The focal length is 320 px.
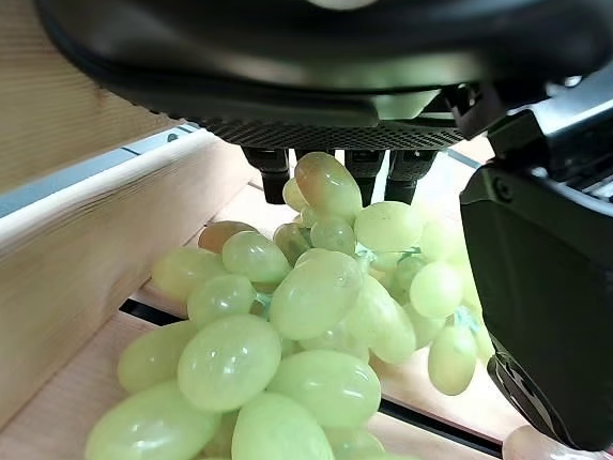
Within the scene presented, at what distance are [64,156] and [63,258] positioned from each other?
1.40 inches

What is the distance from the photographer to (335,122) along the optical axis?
6.2 centimetres

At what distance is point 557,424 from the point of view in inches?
2.73

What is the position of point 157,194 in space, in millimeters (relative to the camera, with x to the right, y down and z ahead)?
(-61, -15, 143)

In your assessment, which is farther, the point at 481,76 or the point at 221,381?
the point at 221,381

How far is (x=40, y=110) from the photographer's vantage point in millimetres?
82

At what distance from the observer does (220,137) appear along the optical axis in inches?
3.35

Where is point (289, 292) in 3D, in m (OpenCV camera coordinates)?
(-0.004, 0.017, 0.086)

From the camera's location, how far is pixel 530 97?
5.1 cm

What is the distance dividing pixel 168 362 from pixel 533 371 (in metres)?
0.09

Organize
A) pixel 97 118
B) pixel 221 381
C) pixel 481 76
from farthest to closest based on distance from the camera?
pixel 97 118, pixel 221 381, pixel 481 76

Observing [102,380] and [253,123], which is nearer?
[253,123]

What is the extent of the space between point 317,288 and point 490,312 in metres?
0.04

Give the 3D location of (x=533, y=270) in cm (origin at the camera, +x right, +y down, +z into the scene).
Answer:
(4.4, 0.8, 5.9)

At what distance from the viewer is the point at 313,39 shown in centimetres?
4.7

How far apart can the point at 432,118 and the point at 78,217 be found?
110mm

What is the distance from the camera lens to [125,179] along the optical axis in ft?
0.41

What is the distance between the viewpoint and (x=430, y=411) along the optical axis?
0.14m

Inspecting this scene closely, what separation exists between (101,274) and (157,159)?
0.05 meters

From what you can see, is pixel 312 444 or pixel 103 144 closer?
pixel 312 444

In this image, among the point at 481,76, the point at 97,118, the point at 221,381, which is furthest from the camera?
the point at 97,118

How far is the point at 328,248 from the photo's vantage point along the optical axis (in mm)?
126

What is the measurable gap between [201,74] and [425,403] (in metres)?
0.15
